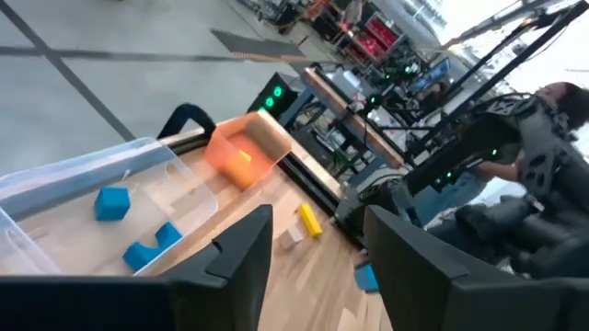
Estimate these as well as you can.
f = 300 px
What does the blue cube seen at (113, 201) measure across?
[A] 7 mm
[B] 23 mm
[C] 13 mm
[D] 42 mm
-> D
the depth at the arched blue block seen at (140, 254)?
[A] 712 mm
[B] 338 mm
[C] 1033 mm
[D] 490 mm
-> B
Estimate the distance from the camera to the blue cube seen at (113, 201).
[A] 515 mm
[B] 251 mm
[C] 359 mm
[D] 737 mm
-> C
